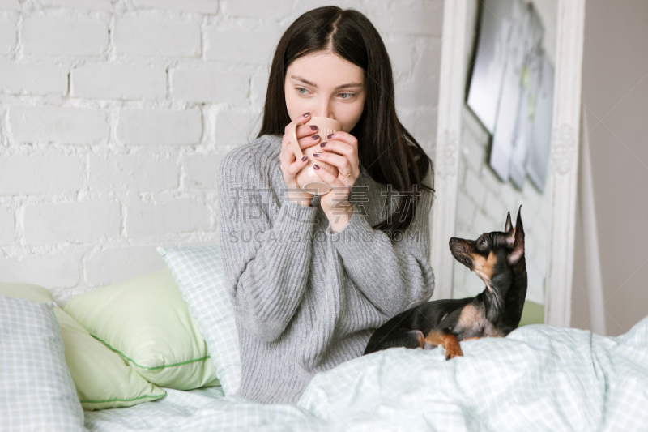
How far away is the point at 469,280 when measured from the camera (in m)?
1.86

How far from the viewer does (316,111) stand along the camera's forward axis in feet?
3.34

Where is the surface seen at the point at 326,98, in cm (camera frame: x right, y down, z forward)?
(1, -23, 102)

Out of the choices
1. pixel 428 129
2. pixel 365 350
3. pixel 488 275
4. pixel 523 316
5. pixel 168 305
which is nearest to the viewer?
pixel 488 275

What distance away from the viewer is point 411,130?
1961mm

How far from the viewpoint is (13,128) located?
1.33 metres

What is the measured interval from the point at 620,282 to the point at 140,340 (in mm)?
1521

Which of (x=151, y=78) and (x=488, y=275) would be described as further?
(x=151, y=78)

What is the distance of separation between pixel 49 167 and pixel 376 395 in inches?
42.7

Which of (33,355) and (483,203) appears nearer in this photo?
(33,355)

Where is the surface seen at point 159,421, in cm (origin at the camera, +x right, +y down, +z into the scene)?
(-32, 40, 102)

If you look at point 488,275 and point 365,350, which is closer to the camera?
point 488,275

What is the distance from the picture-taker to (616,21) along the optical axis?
170 cm

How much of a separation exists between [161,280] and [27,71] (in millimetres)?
639

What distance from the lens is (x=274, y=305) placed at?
0.98m

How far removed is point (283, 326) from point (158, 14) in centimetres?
101

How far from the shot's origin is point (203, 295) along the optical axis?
1248mm

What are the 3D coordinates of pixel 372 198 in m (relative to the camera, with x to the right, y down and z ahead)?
(0.12, -0.04, 1.24)

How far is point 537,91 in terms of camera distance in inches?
67.1

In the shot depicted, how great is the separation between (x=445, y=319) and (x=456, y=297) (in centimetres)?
100

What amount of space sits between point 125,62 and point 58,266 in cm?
60

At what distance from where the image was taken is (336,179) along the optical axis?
3.15 ft

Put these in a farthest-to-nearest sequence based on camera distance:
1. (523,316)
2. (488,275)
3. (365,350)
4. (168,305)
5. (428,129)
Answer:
(428,129) → (523,316) → (168,305) → (365,350) → (488,275)
